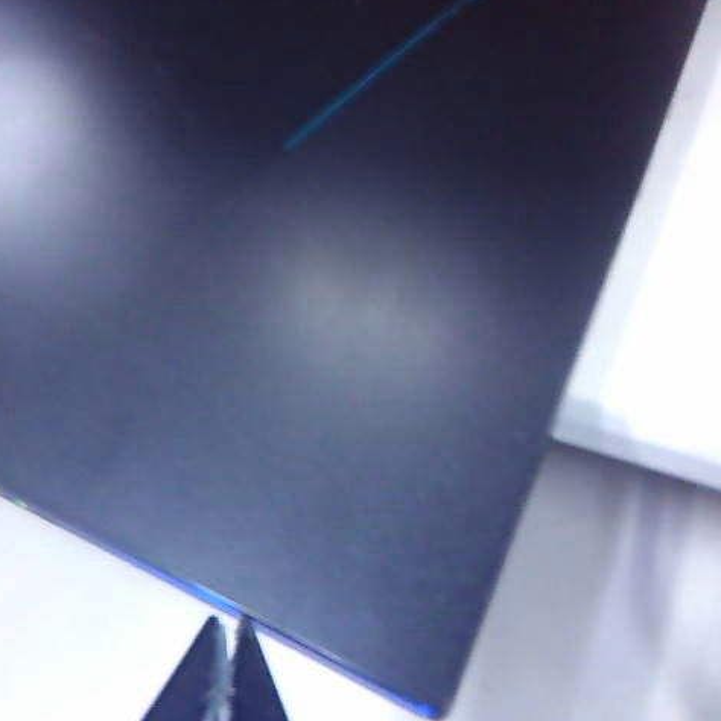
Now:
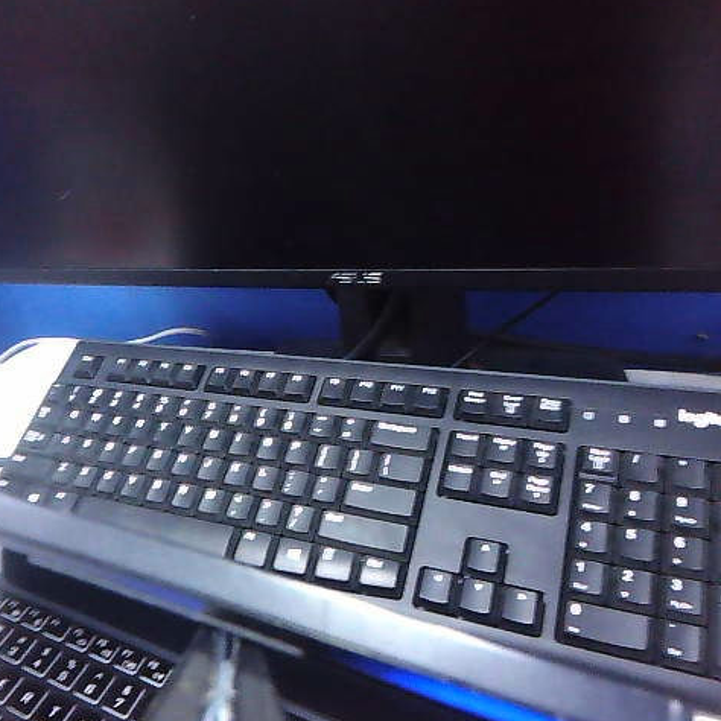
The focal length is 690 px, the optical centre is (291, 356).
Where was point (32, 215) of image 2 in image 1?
out of view
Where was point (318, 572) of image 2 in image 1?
out of view
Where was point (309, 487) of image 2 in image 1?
out of view
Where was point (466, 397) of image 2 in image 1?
out of view
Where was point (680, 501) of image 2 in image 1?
out of view
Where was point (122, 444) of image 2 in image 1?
out of view
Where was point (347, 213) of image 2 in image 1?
out of view
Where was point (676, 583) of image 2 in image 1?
out of view
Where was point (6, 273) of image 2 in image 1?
out of view
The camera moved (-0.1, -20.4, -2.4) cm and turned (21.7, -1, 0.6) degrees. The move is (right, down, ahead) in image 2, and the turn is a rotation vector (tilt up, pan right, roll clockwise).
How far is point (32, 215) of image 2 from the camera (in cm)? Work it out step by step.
Same point in image 1: out of view, so can't triangulate
Estimated depth ~ 42.2 cm
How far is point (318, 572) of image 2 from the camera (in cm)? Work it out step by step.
Same point in image 1: out of view, so can't triangulate
Estimated depth ~ 35.6 cm
